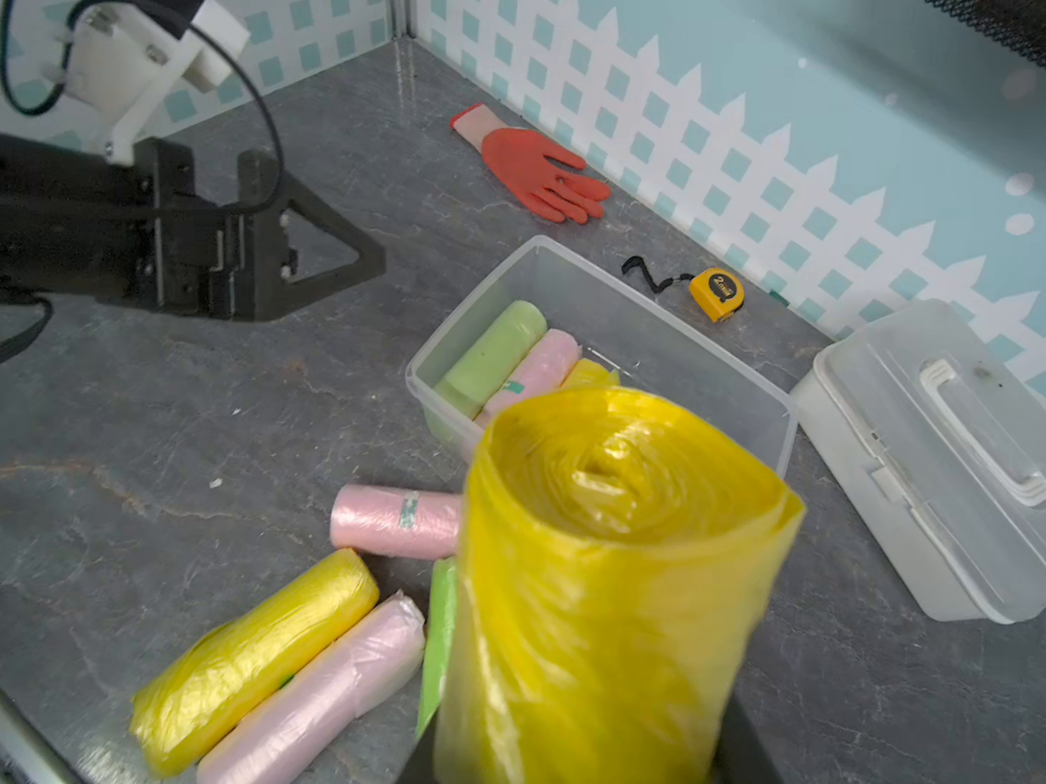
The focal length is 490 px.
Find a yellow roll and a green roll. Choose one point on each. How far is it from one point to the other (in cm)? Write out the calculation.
Yellow roll: at (252, 654), depth ≈ 31.4 cm
Green roll: at (498, 350), depth ≈ 45.1 cm
Difference in the image plane ≈ 23.5 cm
Depth difference = 45.1 − 31.4 = 13.7 cm
Distance = √(difference in the image plane² + depth difference²) = √(23.5² + 13.7²) = 27.2 cm
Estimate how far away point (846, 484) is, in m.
0.52
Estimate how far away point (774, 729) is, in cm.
40.6
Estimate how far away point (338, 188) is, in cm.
56.0
